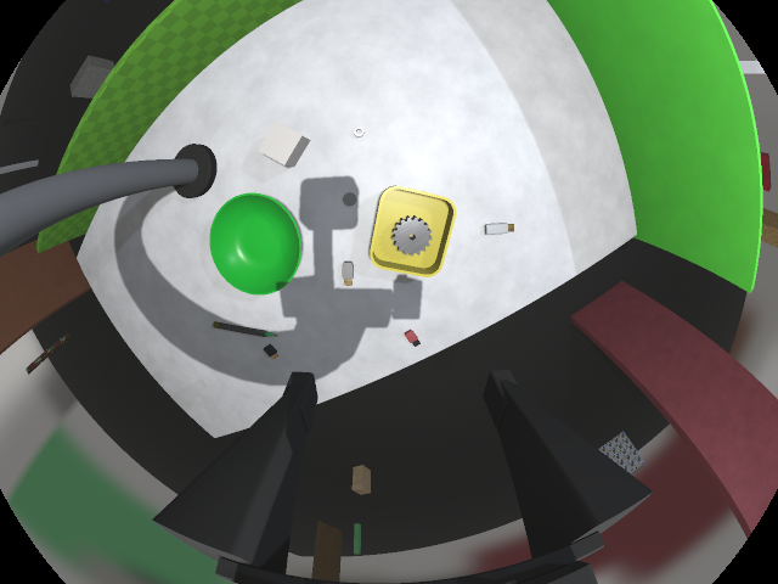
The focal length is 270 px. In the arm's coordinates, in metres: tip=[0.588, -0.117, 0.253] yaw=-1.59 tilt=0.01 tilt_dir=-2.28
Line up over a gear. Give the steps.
Gear: pixel (415, 240)
Where the gripper would land: (386, 236)
Error right in the image ≈ 0.040 m
Error up in the image ≈ 0.000 m
Image right, in the arm's axes = (cos(yaw), sin(yaw)) = (cos(-1.59), sin(-1.59)) = (-0.019, -1.000)
Image up, in the arm's axes = (-sin(yaw), cos(yaw)) = (1.000, -0.019)
Move = error right × image right + error up × image up = 0.040 × (-0.019, -1.000) + 0.000 × (1.000, -0.019) = (-0.001, -0.040) m
New position = tip + move = (0.588, -0.117) + (-0.001, -0.040) = (0.587, -0.157) m
Distance to move = √((-0.001)² + (-0.040)²) = 0.040 m
Lined up already (within 0.02 m)? 0.040 ≥ 0.02, so no
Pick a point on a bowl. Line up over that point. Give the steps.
Bowl: pixel (255, 243)
Where the gripper would land: (386, 236)
Error right in the image ≈ -0.206 m
Error up in the image ≈ -0.009 m
Image right, in the arm's axes = (cos(yaw), sin(yaw)) = (cos(-1.59), sin(-1.59)) = (-0.019, -1.000)
Image up, in the arm's axes = (-sin(yaw), cos(yaw)) = (1.000, -0.019)
Move = error right × image right + error up × image up = -0.206 × (-0.019, -1.000) + (-0.009) × (1.000, -0.019) = (-0.005, 0.206) m
New position = tip + move = (0.588, -0.117) + (-0.005, 0.206) = (0.583, 0.089) m
Distance to move = √((-0.005)² + 0.206²) = 0.206 m
Lined up already (within 0.02 m)? 0.206 ≥ 0.02, so no
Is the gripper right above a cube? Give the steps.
Cube: pixel (283, 145)
Where the gripper would land: (386, 236)
Error right in the image ≈ -0.137 m
Error up in the image ≈ 0.133 m
Image right, in the arm's axes = (cos(yaw), sin(yaw)) = (cos(-1.59), sin(-1.59)) = (-0.019, -1.000)
Image up, in the arm's axes = (-sin(yaw), cos(yaw)) = (1.000, -0.019)
Move = error right × image right + error up × image up = -0.137 × (-0.019, -1.000) + 0.133 × (1.000, -0.019) = (0.136, 0.134) m
New position = tip + move = (0.588, -0.117) + (0.136, 0.134) = (0.724, 0.017) m
Distance to move = √(0.136² + 0.134²) = 0.191 m
Lined up (within 0.02 m)? 0.191 ≥ 0.02, so no
